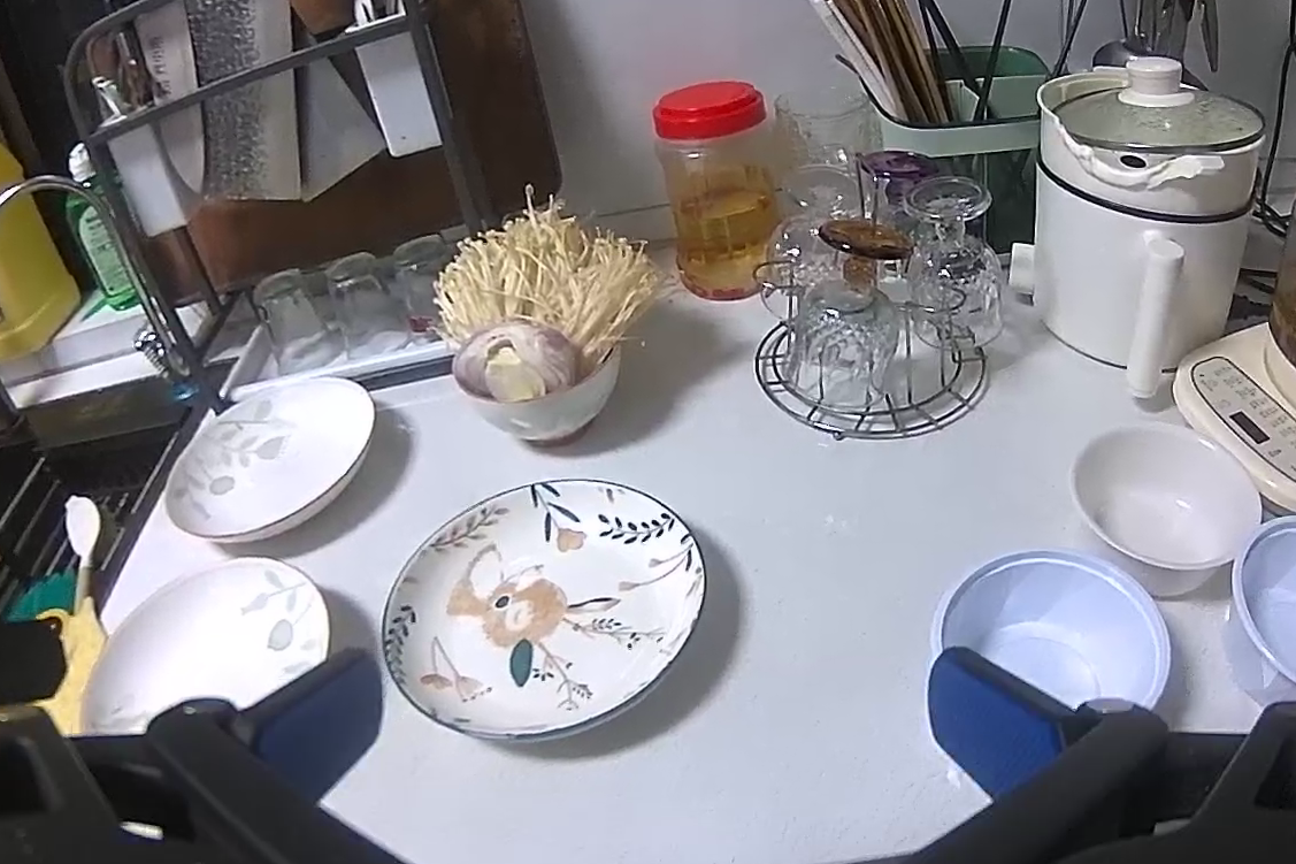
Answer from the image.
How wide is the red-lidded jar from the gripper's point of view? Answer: Approximately 8.8 centimeters.
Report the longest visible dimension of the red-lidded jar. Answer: Approximately 18.3 centimeters.
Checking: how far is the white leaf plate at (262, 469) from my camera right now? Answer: Approximately 63.7 centimeters.
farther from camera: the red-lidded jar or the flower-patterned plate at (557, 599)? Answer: The red-lidded jar.
